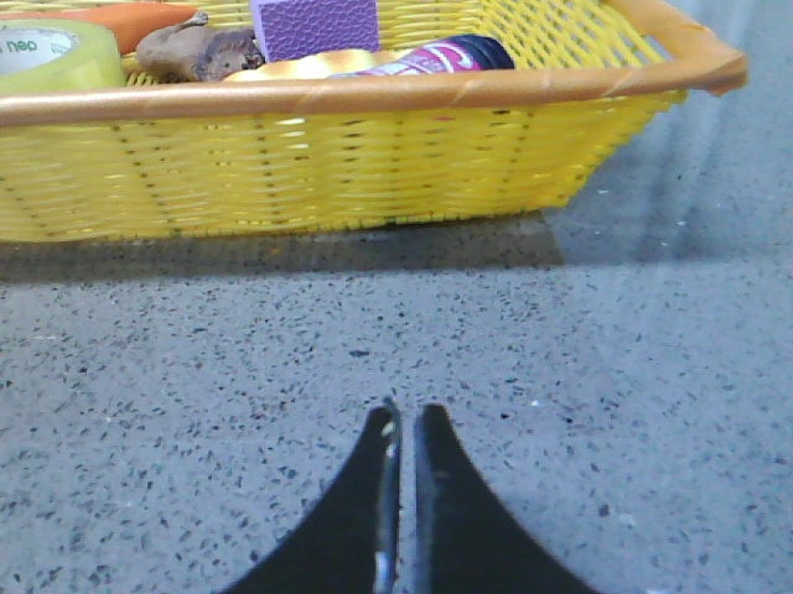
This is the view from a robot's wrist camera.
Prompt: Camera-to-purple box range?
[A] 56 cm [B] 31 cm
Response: B

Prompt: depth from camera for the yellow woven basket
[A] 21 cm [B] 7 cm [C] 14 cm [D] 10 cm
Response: A

